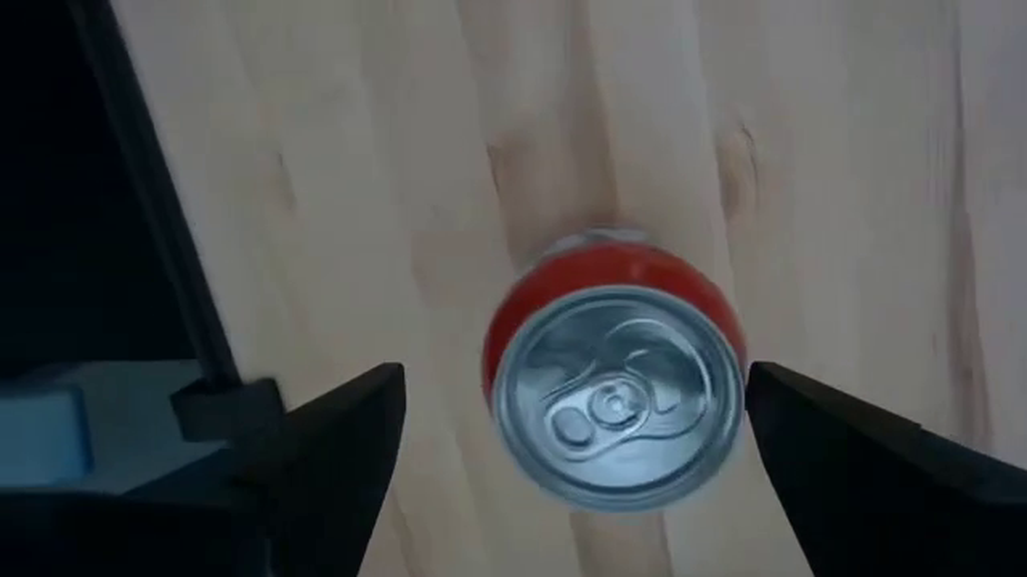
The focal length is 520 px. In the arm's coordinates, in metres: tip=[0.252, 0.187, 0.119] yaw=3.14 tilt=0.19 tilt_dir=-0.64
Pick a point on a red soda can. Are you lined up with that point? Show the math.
Red soda can: at (618, 393)
Where the gripper would land: (568, 376)
Offset right in the image ~ 0.011 m
Offset up in the image ~ -0.004 m
Image right, in the arm's axes = (cos(yaw), sin(yaw)) = (cos(3.14), sin(3.14)) = (-1.000, 0.002)
Image up, in the arm's axes = (-sin(yaw), cos(yaw)) = (-0.002, -1.000)
Move = offset right * image right + offset up * image up = 0.011 * (-1.000, 0.002) + (-0.004) * (-0.002, -1.000) = (-0.011, 0.004) m
New position = tip + move = (0.252, 0.187) + (-0.011, 0.004) = (0.241, 0.191) m
Length of the move = sqrt((-0.011)**2 + 0.004**2) = 0.012 m
Lined up (within 0.02 m)? 0.012 < 0.02, so yes
